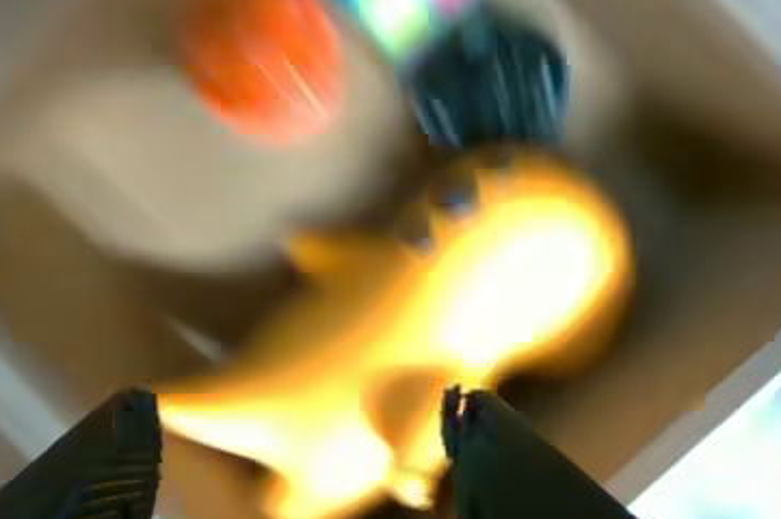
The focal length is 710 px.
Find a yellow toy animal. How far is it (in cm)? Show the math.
Pixel: (470, 299)
Edge pixels: (263, 461), (579, 175)
Apparent size = √((579 − 263)² + (461 − 175)²) = 426 px
True size ≈ 12.3 cm
Depth = focal length × true size / apparent size = 710 × 12.3 / 426 = 20.5 cm
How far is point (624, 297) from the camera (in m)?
0.219
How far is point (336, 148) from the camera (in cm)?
25.2
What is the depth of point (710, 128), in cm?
23.7
